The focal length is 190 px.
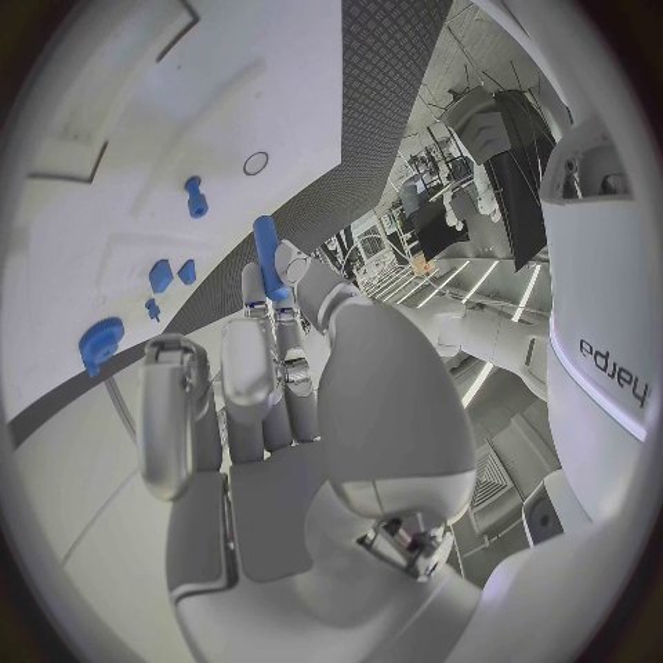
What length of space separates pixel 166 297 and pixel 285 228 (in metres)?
0.21

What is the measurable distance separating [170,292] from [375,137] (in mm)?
310

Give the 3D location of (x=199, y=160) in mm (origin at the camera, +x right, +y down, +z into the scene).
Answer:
(-78, -85, 83)

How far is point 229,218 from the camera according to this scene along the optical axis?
16.2cm

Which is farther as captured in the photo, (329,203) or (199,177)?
(329,203)

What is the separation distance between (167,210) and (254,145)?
0.240ft

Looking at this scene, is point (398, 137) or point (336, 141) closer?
point (336, 141)

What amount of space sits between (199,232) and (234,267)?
0.16 meters

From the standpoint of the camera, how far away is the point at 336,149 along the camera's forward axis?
0.17 meters

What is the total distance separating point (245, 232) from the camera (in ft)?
0.69

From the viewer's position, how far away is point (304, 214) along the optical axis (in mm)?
294

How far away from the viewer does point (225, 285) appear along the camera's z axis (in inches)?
13.75

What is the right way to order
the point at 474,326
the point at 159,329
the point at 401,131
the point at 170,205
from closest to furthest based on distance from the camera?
the point at 170,205, the point at 401,131, the point at 159,329, the point at 474,326

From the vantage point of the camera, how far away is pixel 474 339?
1.061ft

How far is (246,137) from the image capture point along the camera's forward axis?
9.2cm

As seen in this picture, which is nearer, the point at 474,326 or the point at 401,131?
the point at 401,131

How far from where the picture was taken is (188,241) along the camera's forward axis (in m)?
0.14

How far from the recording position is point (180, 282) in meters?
0.20

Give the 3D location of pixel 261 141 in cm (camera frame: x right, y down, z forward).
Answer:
(-4.5, -11.0, 10.4)

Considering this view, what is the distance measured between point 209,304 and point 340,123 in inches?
15.42

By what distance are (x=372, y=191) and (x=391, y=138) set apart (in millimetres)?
182

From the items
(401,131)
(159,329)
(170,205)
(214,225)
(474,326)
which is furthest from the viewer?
(474,326)

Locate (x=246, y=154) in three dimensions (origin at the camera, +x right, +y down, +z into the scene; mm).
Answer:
(-56, -102, 105)
